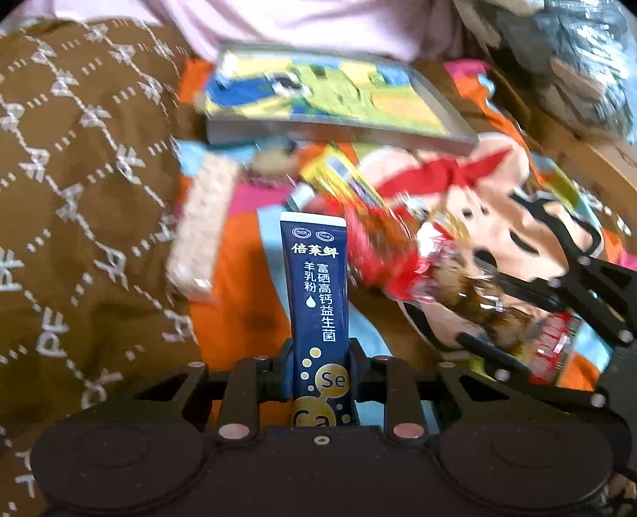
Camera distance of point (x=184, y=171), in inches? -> About 10.5 in.
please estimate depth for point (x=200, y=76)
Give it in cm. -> About 32.7 cm.
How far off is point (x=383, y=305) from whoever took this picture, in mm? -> About 239 mm.
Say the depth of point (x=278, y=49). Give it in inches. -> About 15.3 in.
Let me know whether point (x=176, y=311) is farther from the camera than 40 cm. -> No.
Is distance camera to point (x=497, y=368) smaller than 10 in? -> Yes.
